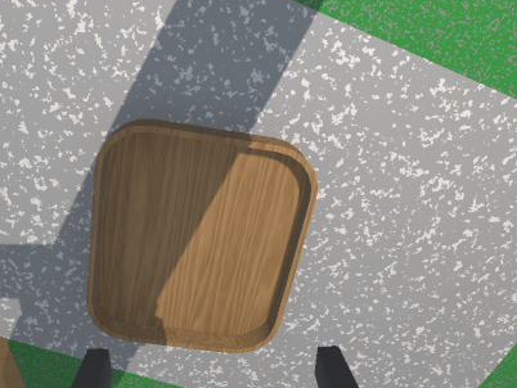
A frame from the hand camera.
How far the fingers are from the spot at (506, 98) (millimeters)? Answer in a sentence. From the end effector fingertips to the spot at (506, 98) it is 355 mm.
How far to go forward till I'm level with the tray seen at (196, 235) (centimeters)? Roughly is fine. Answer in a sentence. Moving straight along its axis, the tool tip reaches the level of the tray seen at (196, 235) after 25 cm.
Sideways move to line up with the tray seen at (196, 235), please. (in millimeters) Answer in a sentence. I need to move sideways to line up with the tray seen at (196, 235), and the move is 12 mm left.
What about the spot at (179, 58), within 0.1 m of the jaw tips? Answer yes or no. No
